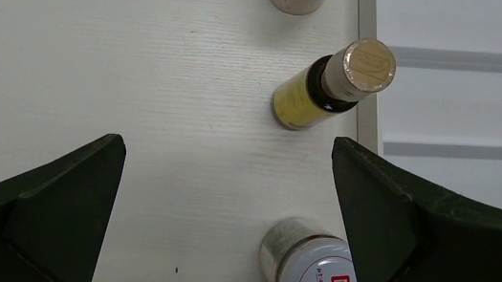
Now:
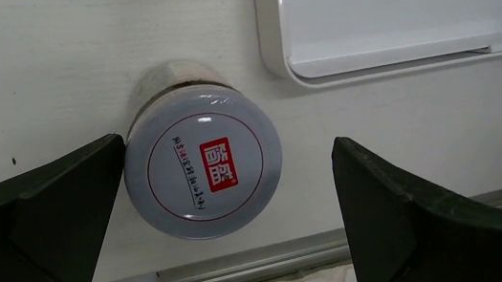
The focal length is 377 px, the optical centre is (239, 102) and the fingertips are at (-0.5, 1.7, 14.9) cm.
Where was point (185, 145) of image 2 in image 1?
[323, 274]
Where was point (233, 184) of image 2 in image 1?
out of view
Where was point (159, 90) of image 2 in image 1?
[301, 237]
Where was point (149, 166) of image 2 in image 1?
out of view
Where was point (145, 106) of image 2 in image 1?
[293, 247]
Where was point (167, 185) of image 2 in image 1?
out of view
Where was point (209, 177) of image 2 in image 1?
out of view
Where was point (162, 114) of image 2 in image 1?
[308, 254]
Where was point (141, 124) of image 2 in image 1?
[294, 259]
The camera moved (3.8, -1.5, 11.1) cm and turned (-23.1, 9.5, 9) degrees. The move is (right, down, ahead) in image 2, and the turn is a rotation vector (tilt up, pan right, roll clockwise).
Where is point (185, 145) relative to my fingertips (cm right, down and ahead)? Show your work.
Same point in image 1: (323, 274)
Lens distortion: small
With the camera's turn undone = (323, 274) rotated by (23.1, -9.5, -9) degrees = (266, 101)
Shift in x = 266 - 185 = 81 px
Pixels from centre = 266 - 239 = 27 px
Depth = (focal length * move right - pixels from centre * move ahead) / shift = (377 * 3.8 - 27 * 11.1) / 81 = (1432.6 - 299.7) / 81 = 1132.9 / 81 = 14.0 cm
Right of the camera = (x - centre x) * depth / focal length = (185 - 239) * 14.0 / 377 = -2.0 cm
Down from the camera = (y - centre y) * depth / focal length = (145 - 102) * 14.0 / 377 = 1.6 cm
From the fingertips = (right, down, depth) - fingertips = (-2.0, 1.6, 14.0) - (-0.5, 1.7, 14.9) = (-1.5, -0.1, -0.9) cm
Would closing now pinch that exact spot? yes
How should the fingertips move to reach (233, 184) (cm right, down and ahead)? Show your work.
Same point in image 1: out of view, so can't triangulate
Depth ~ 14.6 cm
Right of the camera = (x - centre x) * depth / focal length = (233 - 239) * 14.6 / 377 = -0.2 cm
Down from the camera = (y - centre y) * depth / focal length = (184 - 102) * 14.6 / 377 = 3.2 cm
From the fingertips = (right, down, depth) - fingertips = (-0.2, 3.2, 14.6) - (-0.5, 1.7, 14.9) = (0.3, 1.5, -0.3) cm
Would closing now pinch that exact spot? yes
